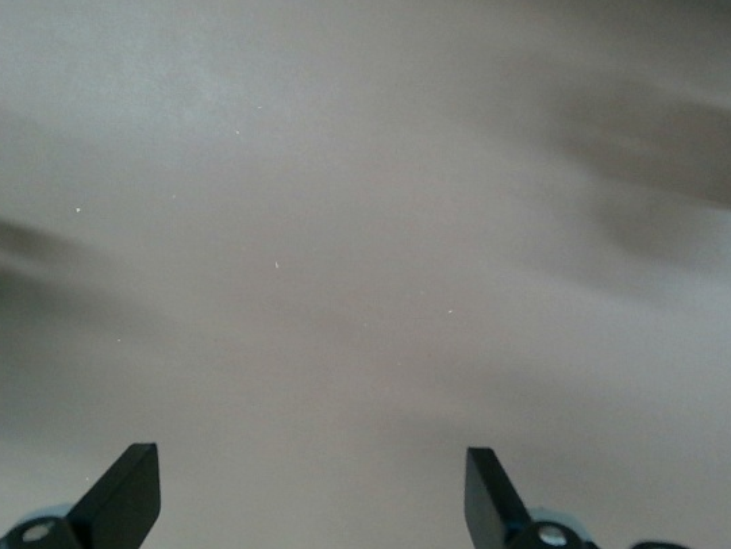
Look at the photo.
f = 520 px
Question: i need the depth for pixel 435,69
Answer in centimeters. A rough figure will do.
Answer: approx. 53 centimeters

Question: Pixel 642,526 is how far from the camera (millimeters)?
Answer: approx. 598 millimeters

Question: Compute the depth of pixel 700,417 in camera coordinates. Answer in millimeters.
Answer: approx. 581 millimeters

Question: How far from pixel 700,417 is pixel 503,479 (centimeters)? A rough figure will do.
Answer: approx. 57 centimeters

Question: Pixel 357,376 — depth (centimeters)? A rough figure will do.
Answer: approx. 58 centimeters

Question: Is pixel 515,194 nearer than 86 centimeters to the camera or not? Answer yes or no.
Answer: yes

